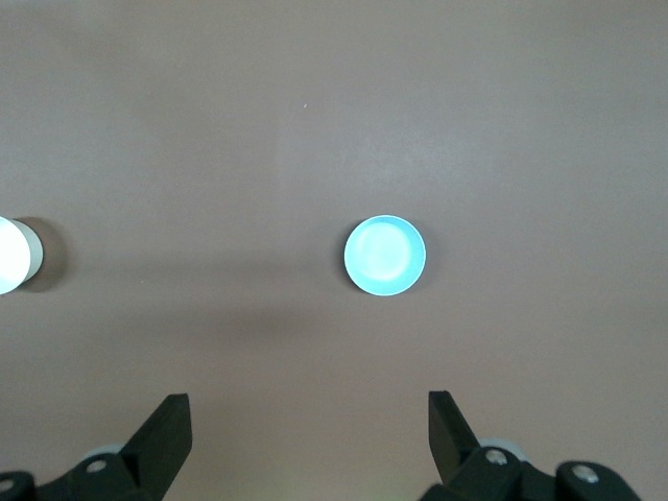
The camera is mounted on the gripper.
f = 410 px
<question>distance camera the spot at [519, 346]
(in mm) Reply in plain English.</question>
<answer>In this image, the depth of the spot at [519, 346] is roughly 666 millimeters.</answer>
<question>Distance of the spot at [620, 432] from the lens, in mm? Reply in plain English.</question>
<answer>From the viewpoint of this photo, the spot at [620, 432] is 689 millimeters away.</answer>
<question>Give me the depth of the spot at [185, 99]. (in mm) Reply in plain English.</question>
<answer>The spot at [185, 99] has a depth from the camera of 608 millimeters.</answer>
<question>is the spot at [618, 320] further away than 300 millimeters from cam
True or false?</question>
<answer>true</answer>
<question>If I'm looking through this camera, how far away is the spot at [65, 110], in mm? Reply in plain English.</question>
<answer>Relative to the camera, the spot at [65, 110] sits at a depth of 608 millimeters.</answer>
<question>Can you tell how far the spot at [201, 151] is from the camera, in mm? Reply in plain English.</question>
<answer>The range from the camera to the spot at [201, 151] is 619 millimeters.</answer>
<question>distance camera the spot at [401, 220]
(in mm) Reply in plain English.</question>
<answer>The depth of the spot at [401, 220] is 612 millimeters.</answer>
